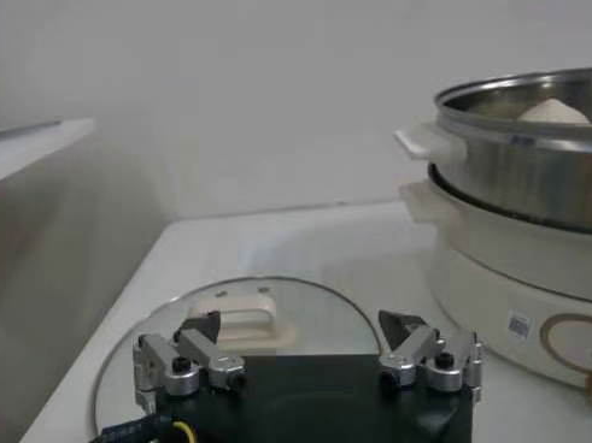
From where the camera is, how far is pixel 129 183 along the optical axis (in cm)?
70.6

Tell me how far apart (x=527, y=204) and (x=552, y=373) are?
0.15 metres

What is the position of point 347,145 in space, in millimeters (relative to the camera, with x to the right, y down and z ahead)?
(87, -130, 679)

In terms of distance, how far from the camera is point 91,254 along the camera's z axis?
2.526ft

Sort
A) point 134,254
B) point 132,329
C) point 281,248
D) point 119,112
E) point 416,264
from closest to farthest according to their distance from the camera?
point 132,329 → point 416,264 → point 281,248 → point 119,112 → point 134,254

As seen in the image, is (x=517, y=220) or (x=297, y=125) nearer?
(x=517, y=220)

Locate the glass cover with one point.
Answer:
(241, 319)

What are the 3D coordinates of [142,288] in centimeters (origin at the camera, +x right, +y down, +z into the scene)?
(-21.1, 9.2, 53.4)

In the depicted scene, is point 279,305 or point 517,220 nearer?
point 517,220

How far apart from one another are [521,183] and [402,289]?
22.5 centimetres

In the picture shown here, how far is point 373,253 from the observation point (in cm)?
56.4

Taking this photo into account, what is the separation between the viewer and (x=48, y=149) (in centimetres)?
45.7

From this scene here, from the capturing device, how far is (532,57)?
0.62 metres

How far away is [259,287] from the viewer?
1.661 ft

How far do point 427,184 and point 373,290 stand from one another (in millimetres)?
153

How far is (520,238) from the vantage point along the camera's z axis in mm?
306

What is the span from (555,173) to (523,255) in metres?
0.07

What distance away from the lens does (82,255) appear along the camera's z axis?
771 mm
